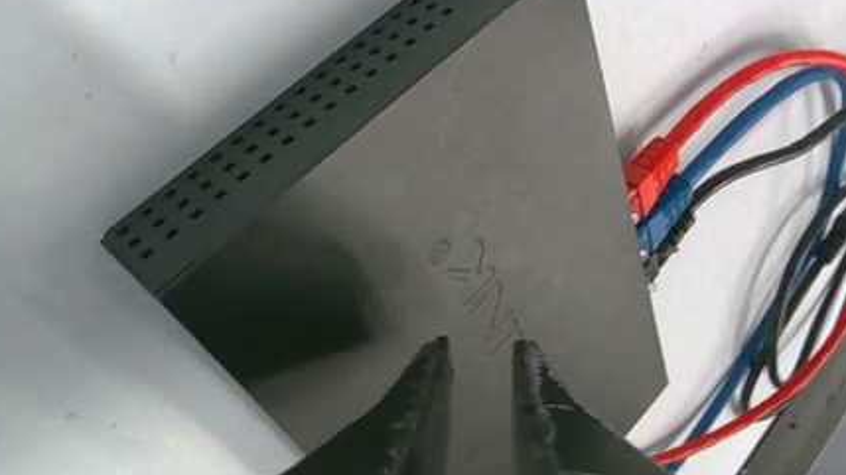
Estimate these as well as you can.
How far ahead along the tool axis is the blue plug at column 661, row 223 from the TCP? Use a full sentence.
Counting only the direction the gripper points, the blue plug at column 661, row 223 is ahead of the jaw tips by 0.07 m.
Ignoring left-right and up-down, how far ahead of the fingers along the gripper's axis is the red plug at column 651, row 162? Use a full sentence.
The forward distance from the fingertips along the approach axis to the red plug at column 651, row 162 is 0.08 m.
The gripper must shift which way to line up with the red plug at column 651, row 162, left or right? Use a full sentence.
To reach the red plug at column 651, row 162, the hand has to go right.
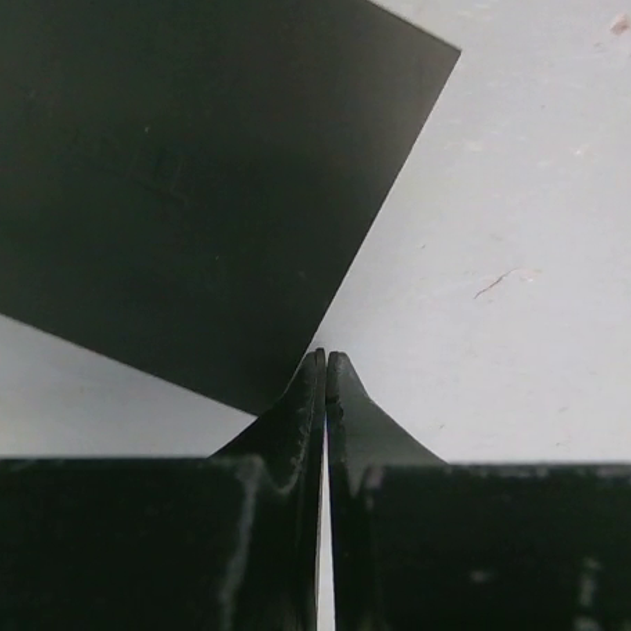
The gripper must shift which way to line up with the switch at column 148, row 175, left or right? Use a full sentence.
To reach the switch at column 148, row 175, the hand has to go left.
